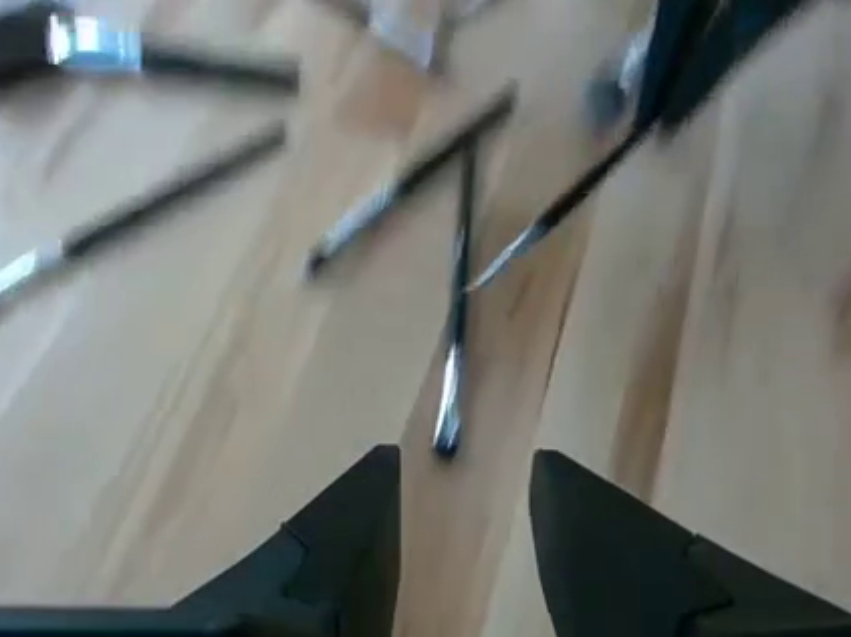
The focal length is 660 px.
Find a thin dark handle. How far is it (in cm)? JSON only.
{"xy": [208, 174], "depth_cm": 27.9}
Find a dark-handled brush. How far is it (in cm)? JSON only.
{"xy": [87, 240], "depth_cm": 25.8}
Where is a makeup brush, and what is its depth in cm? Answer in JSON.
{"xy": [35, 41], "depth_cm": 29.8}
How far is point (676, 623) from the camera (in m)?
0.061
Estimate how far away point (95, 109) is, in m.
0.292
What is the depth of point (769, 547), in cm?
21.8
